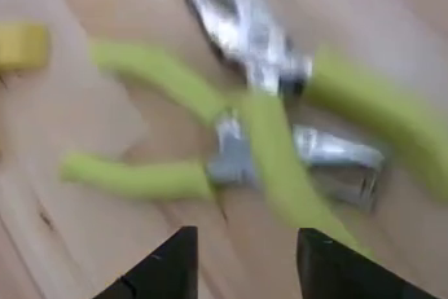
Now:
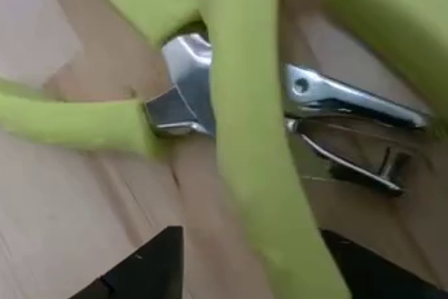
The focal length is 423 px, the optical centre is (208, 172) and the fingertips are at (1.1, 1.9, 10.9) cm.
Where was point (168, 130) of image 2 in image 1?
[221, 179]
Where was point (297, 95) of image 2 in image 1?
[304, 151]
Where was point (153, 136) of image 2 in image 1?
[211, 185]
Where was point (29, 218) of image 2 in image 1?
[110, 255]
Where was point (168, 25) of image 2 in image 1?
[218, 116]
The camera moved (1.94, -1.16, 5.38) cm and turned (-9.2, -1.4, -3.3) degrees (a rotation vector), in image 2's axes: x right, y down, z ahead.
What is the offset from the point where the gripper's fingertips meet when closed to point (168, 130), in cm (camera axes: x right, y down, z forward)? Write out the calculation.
Same point in image 1: (221, 179)
Lens distortion: small
With the camera's turn undone = (221, 179) rotated by (9.2, 1.4, 3.3) degrees = (233, 112)
Disparity in x = 233 − 168 = 65 px
Pixels from centre = 233 − 208 = 25 px
Depth = (focal length × move right − pixels from centre × move ahead) / disparity = (423 × 1.94 − 25 × 5.38) / 65 = (820.62 − 134.5) / 65 = 686.12 / 65 = 10.6 cm
Right of the camera = (x − centre x) × depth / focal length = (168 − 208) × 10.6 / 423 = -1.0 cm
Down from the camera = (y − centre y) × depth / focal length = (130 − 172) × 10.6 / 423 = -1.1 cm
From the fingertips = (right, down, depth) − fingertips = (-1.0, -1.1, 10.6) − (1.1, 1.9, 10.9) = (-2.1, -3.0, -0.3) cm
If I closed now, would that point be between the fingertips? no
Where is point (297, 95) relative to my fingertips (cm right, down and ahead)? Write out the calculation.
Same point in image 1: (304, 151)
Lens distortion: small
With the camera's turn undone = (304, 151) rotated by (9.2, 1.4, 3.3) degrees = (320, 88)
Disparity in x = 320 − 297 = 23 px
Pixels from centre = 320 − 208 = 112 px
Depth = (focal length × move right − pixels from centre × move ahead) / disparity = (423 × 1.94 − 112 × 5.38) / 23 = (820.62 − 602.56) / 23 = 218.06 / 23 = 9.5 cm
Right of the camera = (x − centre x) × depth / focal length = (297 − 208) × 9.5 / 423 = 2.0 cm
Down from the camera = (y − centre y) × depth / focal length = (95 − 172) × 9.5 / 423 = -1.7 cm
From the fingertips = (right, down, depth) − fingertips = (2.0, -1.7, 9.5) − (1.1, 1.9, 10.9) = (0.9, -3.6, -1.4) cm
If I closed now, would that point be between the fingertips? no
